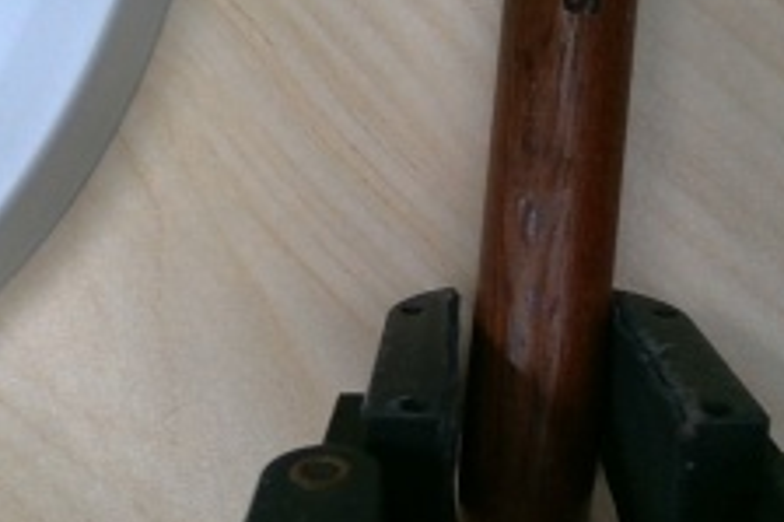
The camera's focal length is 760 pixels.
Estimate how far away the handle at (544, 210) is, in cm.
8.2
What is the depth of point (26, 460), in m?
0.115
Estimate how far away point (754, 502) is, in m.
0.067
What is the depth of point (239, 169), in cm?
11.6
